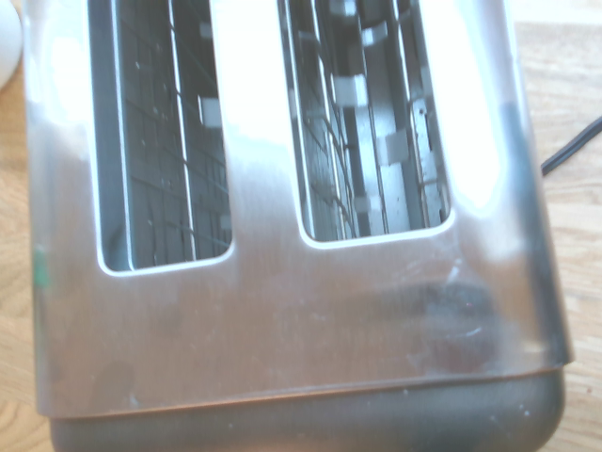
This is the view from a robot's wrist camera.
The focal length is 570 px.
<question>How far is point (567, 358) from where the picture was taken? (in mm) Tell me briefly.</question>
<answer>About 141 mm.</answer>
<question>Can you tell me whether point (340, 94) or point (9, 399) is closer to the camera? Answer in a sentence.</question>
<answer>The nearer one is point (340, 94).</answer>
<question>which is nearer, point (594, 62) or point (250, 170)
Tell me briefly.</question>
<answer>Point (250, 170), I think.</answer>
